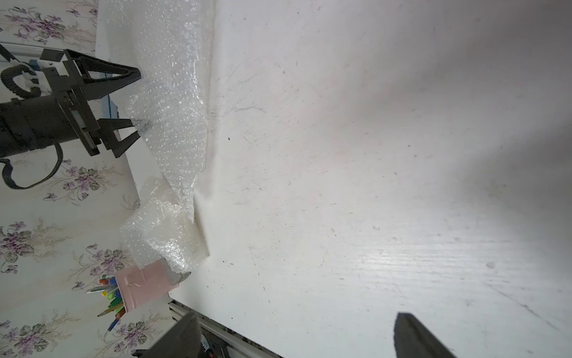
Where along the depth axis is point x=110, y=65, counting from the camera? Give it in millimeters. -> 349 mm
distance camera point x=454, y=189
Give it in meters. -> 0.127 m
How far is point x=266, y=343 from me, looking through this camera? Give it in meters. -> 0.319 m
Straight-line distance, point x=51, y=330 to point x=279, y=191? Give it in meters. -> 0.760 m
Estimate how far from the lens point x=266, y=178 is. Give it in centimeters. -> 24.5 cm
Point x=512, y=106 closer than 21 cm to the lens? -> yes
